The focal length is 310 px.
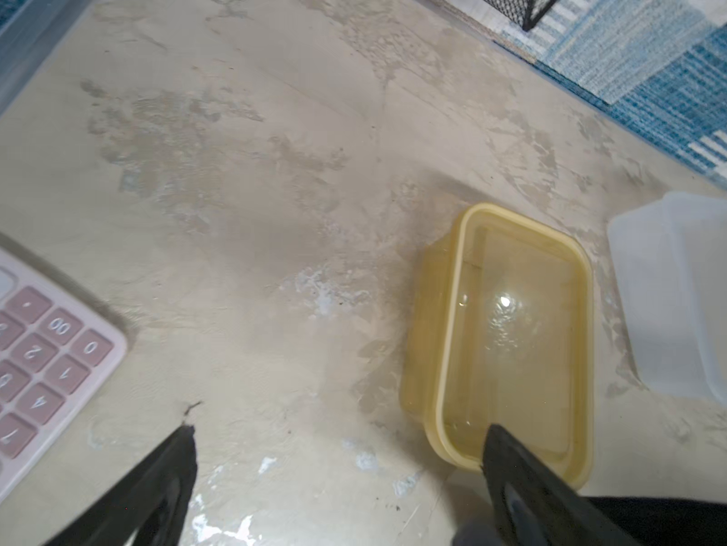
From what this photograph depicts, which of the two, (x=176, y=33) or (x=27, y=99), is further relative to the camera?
(x=176, y=33)

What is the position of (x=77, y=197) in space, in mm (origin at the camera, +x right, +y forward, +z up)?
(-201, 198, 50)

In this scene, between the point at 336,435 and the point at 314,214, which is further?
the point at 314,214

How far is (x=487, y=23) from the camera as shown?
1.251 feet

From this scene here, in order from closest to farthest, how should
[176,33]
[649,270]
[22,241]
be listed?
[22,241]
[176,33]
[649,270]

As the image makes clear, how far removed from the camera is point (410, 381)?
257 millimetres

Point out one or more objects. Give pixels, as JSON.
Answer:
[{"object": "yellow lunch box", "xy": [510, 331]}]

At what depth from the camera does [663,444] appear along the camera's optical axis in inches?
13.33

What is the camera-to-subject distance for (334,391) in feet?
0.766

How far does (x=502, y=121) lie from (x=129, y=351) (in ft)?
1.339

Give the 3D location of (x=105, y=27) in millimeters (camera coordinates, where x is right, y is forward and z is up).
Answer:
(-210, 228, 187)

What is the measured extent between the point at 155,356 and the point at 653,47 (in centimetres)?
62.4

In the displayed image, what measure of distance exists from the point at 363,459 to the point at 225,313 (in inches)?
5.68

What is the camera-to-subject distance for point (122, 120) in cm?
21.9

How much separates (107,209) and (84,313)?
73mm

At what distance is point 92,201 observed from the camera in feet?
0.659

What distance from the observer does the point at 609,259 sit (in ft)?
1.206

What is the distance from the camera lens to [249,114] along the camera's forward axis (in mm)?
254
